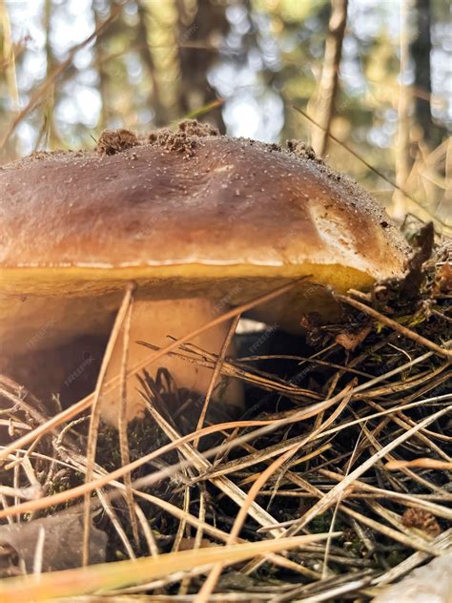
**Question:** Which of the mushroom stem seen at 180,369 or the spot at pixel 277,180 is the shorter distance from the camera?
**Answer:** Between the mushroom stem seen at 180,369 and the spot at pixel 277,180, the one closer to the camera is the spot at pixel 277,180.

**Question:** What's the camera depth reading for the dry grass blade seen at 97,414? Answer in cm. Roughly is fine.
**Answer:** From the viewpoint of this photo, the dry grass blade seen at 97,414 is 16 centimeters away.

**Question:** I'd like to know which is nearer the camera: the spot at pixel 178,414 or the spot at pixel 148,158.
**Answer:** Looking at the spot at pixel 178,414 and the spot at pixel 148,158, the camera sits closer to the spot at pixel 148,158.

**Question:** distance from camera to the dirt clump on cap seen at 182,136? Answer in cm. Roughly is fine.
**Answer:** The dirt clump on cap seen at 182,136 appears at a camera distance of 18 centimeters.

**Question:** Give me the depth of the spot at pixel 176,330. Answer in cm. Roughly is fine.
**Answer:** The distance between the lens and the spot at pixel 176,330 is 20 centimeters.

